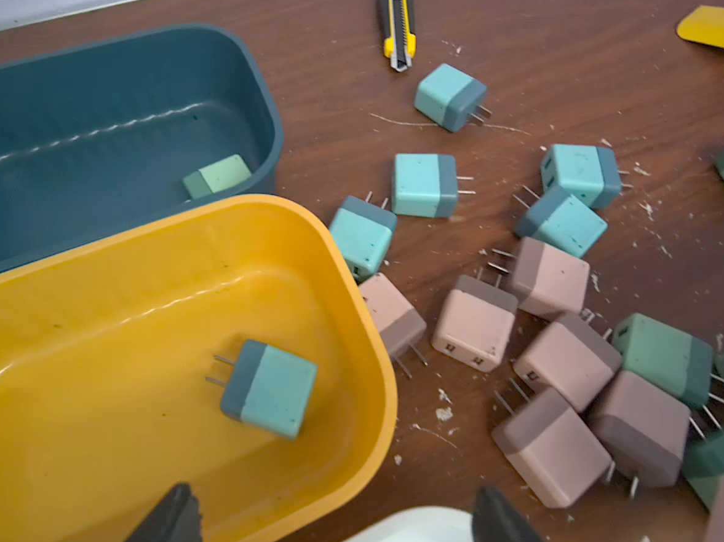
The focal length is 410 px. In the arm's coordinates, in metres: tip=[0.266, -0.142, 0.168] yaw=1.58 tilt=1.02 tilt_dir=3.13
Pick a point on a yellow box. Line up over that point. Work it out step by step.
Yellow box: pixel (27, 405)
Going straight down, the gripper lands at: (320, 508)
Gap right in the image ≈ -0.174 m
Gap up in the image ≈ 0.052 m
Image right, in the arm's axes = (cos(yaw), sin(yaw)) = (cos(1.58), sin(1.58)) = (-0.009, 1.000)
Image up, in the arm's axes = (-sin(yaw), cos(yaw)) = (-1.000, -0.009)
Move = gap right · image right + gap up · image up = -0.174 · (-0.009, 1.000) + 0.052 · (-1.000, -0.009) = (-0.050, -0.174) m
Target = tip + move = (0.266, -0.142) + (-0.050, -0.174) = (0.216, -0.316) m
Distance to move = √((-0.050)² + (-0.174)²) = 0.181 m
Lined up to begin with (within 0.02 m)? 0.181 ≥ 0.02, so no
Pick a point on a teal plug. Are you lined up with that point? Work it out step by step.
Teal plug: pixel (269, 388)
Going straight down, the gripper lands at: (320, 508)
Gap right in the image ≈ -0.028 m
Gap up in the image ≈ 0.055 m
Image right, in the arm's axes = (cos(yaw), sin(yaw)) = (cos(1.58), sin(1.58)) = (-0.009, 1.000)
Image up, in the arm's axes = (-sin(yaw), cos(yaw)) = (-1.000, -0.009)
Move = gap right · image right + gap up · image up = -0.028 · (-0.009, 1.000) + 0.055 · (-1.000, -0.009) = (-0.055, -0.028) m
Target = tip + move = (0.266, -0.142) + (-0.055, -0.028) = (0.211, -0.170) m
Distance to move = √((-0.055)² + (-0.028)²) = 0.062 m
Lined up (within 0.02 m)? 0.062 ≥ 0.02, so no
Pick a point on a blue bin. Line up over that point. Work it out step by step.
Blue bin: pixel (35, 155)
Going straight down, the gripper lands at: (320, 508)
Gap right in the image ≈ -0.234 m
Gap up in the image ≈ 0.236 m
Image right, in the arm's axes = (cos(yaw), sin(yaw)) = (cos(1.58), sin(1.58)) = (-0.009, 1.000)
Image up, in the arm's axes = (-sin(yaw), cos(yaw)) = (-1.000, -0.009)
Move = gap right · image right + gap up · image up = -0.234 · (-0.009, 1.000) + 0.236 · (-1.000, -0.009) = (-0.234, -0.236) m
Target = tip + move = (0.266, -0.142) + (-0.234, -0.236) = (0.032, -0.378) m
Distance to move = √((-0.234)² + (-0.236)²) = 0.332 m
Lined up to begin with (within 0.02 m)? 0.332 ≥ 0.02, so no
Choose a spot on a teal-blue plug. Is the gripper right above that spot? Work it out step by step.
Teal-blue plug: pixel (424, 188)
Going straight down, the gripper lands at: (320, 508)
Gap right in the image ≈ 0.074 m
Gap up in the image ≈ 0.189 m
Image right, in the arm's axes = (cos(yaw), sin(yaw)) = (cos(1.58), sin(1.58)) = (-0.009, 1.000)
Image up, in the arm's axes = (-sin(yaw), cos(yaw)) = (-1.000, -0.009)
Move = gap right · image right + gap up · image up = 0.074 · (-0.009, 1.000) + 0.189 · (-1.000, -0.009) = (-0.190, 0.072) m
Target = tip + move = (0.266, -0.142) + (-0.190, 0.072) = (0.076, -0.070) m
Distance to move = √((-0.190)² + 0.072²) = 0.203 m
Lined up (within 0.02 m)? 0.203 ≥ 0.02, so no
